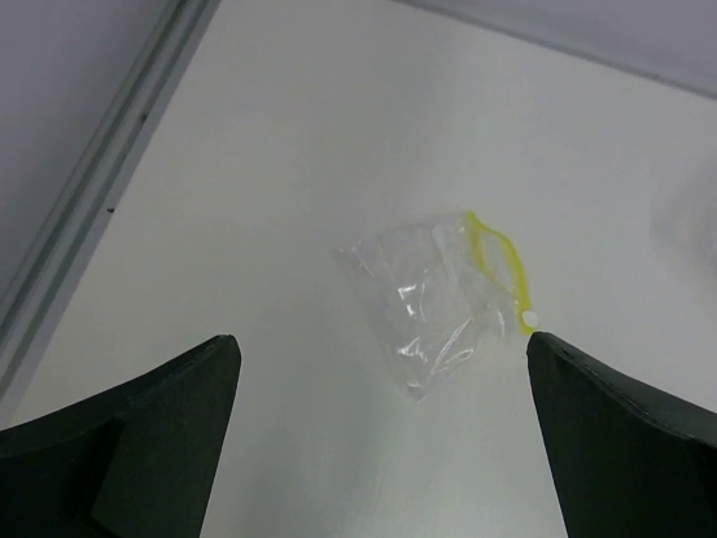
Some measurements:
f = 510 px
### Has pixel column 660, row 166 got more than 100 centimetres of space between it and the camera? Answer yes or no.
no

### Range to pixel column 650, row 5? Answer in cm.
Maybe 58.5 centimetres.

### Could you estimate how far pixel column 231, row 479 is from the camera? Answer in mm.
Somewhere near 402 millimetres.

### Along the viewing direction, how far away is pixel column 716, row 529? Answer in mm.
The camera is 62 millimetres from pixel column 716, row 529.

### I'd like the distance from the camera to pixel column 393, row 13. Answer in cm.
Roughly 63.4 centimetres from the viewpoint.

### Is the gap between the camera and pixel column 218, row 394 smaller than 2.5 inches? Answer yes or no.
no

